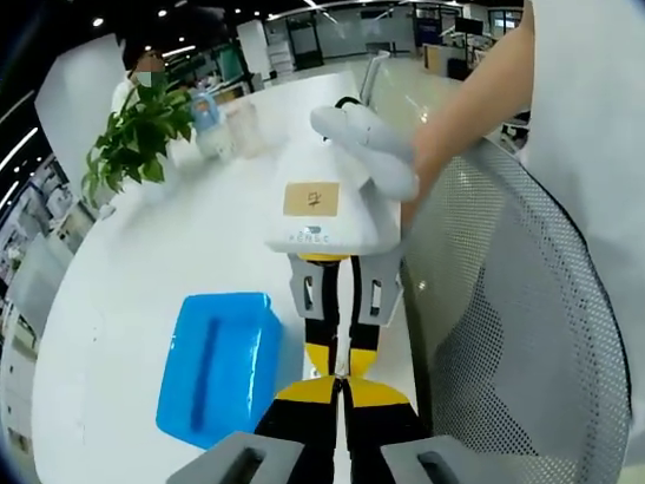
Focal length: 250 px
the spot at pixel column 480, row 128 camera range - 19 cm
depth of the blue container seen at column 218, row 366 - 25 cm
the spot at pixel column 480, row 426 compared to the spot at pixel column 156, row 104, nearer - the spot at pixel column 480, row 426
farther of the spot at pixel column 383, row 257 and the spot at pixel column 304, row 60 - the spot at pixel column 304, row 60
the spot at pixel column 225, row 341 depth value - 28 cm
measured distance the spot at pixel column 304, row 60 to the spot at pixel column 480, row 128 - 622 cm
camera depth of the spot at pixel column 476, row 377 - 18 cm
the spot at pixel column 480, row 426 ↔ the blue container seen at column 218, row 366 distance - 29 cm
